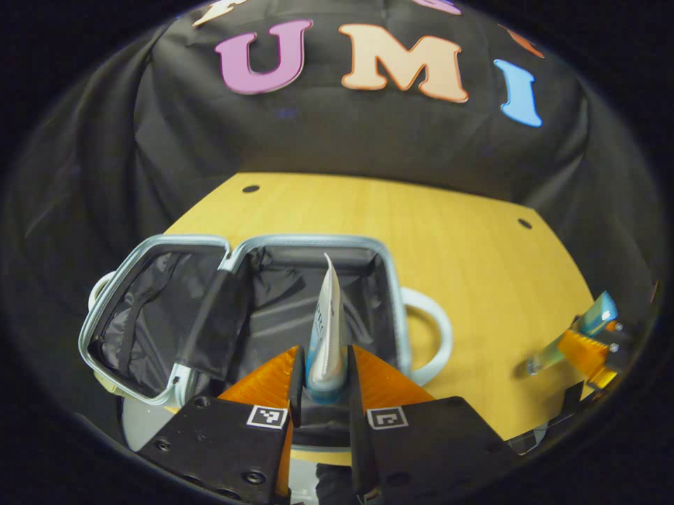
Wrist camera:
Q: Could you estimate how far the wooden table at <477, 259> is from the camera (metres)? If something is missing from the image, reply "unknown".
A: 0.39 metres
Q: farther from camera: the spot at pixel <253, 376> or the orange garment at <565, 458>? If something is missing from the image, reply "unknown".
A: unknown
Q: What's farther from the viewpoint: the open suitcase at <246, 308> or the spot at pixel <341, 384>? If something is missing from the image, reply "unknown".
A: The open suitcase at <246, 308>
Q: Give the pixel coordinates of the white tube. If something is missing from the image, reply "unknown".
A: <326, 330>
